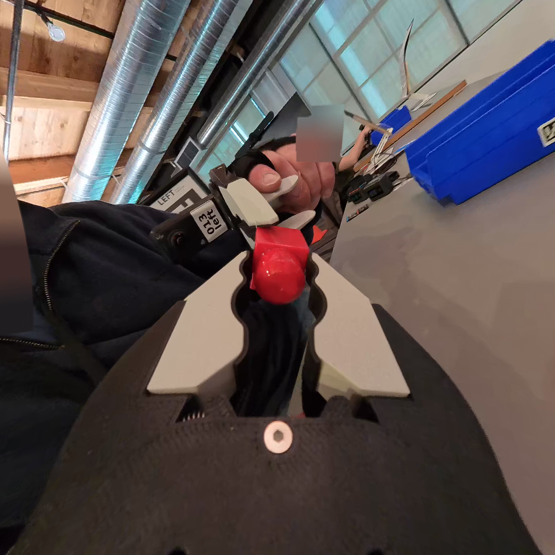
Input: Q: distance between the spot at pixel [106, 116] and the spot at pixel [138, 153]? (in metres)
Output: 0.98 m
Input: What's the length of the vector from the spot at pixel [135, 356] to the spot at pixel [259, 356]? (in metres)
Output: 0.32 m
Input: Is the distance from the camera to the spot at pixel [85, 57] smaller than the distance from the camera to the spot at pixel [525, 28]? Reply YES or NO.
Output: YES
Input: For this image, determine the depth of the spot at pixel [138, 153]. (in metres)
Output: 3.63 m
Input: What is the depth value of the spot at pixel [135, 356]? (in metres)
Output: 0.07 m
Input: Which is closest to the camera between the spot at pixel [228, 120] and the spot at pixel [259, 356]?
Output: the spot at pixel [259, 356]
